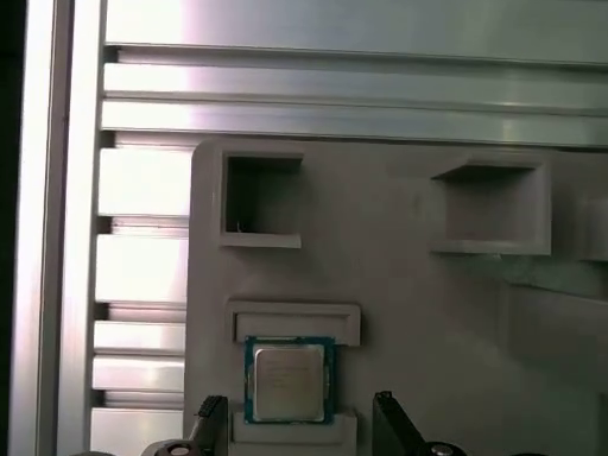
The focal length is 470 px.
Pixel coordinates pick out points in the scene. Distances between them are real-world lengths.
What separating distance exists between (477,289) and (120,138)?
0.587 feet

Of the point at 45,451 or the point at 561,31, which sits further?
the point at 561,31

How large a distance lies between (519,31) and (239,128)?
142mm

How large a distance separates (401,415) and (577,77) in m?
0.189

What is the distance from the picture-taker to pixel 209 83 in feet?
0.712

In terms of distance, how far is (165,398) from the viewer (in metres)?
0.212

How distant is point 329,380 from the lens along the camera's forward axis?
0.200m

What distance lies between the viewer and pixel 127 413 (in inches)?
8.27

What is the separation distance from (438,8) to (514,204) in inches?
4.02

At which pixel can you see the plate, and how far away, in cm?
(429, 316), 21.6 cm

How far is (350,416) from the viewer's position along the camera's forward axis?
20.2 cm

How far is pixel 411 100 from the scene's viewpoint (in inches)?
8.85

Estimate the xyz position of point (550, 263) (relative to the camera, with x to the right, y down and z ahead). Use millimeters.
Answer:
(113, 16, 221)

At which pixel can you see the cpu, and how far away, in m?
(287, 381), 0.196 m

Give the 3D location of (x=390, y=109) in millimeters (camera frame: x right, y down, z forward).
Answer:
(40, -56, 223)

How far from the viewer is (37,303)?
0.680ft

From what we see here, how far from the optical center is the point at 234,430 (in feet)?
0.649
